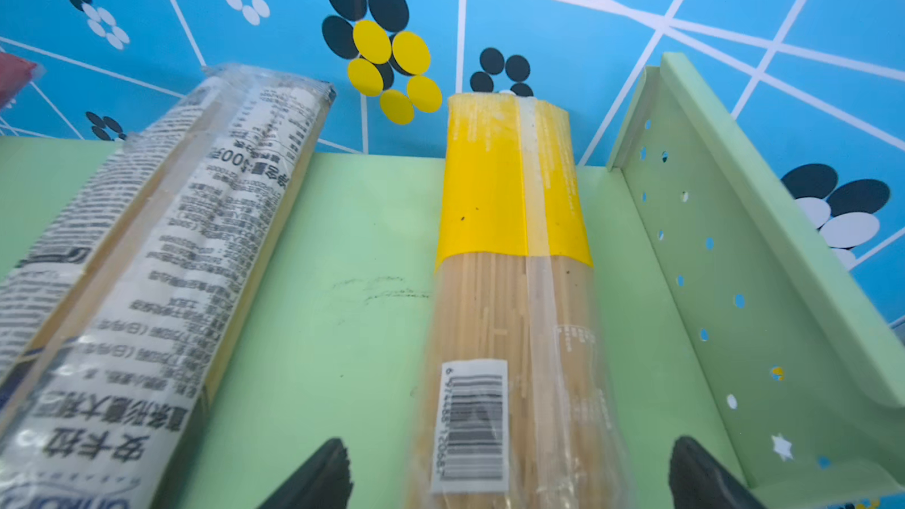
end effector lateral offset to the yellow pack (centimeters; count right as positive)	0.5
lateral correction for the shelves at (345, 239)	left
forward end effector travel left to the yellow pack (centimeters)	5.3
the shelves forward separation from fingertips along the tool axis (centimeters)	11.6
